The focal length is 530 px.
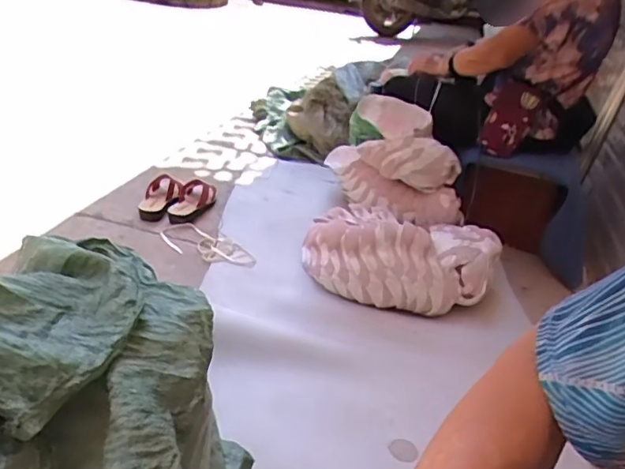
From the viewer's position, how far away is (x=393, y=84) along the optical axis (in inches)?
77.34

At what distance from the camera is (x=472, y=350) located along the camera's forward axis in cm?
117.0

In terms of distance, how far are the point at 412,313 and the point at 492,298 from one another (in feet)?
0.743

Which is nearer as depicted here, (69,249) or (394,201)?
(69,249)

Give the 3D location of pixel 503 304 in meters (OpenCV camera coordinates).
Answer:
(0.478, 0.175, 1.335)

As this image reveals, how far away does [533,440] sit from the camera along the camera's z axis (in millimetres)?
292

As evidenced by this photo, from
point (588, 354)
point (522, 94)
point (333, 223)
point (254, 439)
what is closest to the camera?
point (588, 354)

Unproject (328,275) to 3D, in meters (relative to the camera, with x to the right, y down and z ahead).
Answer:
(0.039, 0.098, 1.282)

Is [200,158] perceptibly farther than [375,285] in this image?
Yes

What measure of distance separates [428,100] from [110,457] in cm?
140.9

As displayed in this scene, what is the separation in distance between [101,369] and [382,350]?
71.3 centimetres

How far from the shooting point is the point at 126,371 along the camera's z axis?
0.551m

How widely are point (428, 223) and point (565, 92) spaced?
0.521 m

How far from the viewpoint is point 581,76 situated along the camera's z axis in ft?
4.760

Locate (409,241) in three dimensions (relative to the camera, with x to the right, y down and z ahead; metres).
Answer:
(0.224, 0.015, 1.221)

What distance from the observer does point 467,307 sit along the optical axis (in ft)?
4.201

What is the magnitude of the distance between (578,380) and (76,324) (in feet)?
1.610

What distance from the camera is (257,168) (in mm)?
2049

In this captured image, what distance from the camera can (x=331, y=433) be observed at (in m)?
0.926

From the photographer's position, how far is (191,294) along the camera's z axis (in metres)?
0.657

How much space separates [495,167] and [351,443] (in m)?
0.967

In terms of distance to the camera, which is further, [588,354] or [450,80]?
[450,80]

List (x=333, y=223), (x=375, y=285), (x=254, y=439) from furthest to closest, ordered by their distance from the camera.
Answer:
(x=333, y=223) → (x=375, y=285) → (x=254, y=439)
